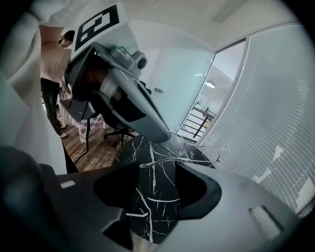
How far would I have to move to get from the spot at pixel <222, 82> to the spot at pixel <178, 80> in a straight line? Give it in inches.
55.8
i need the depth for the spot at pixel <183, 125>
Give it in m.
2.263
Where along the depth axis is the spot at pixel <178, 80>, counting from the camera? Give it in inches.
55.6
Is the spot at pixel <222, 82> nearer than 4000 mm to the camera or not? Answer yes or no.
yes
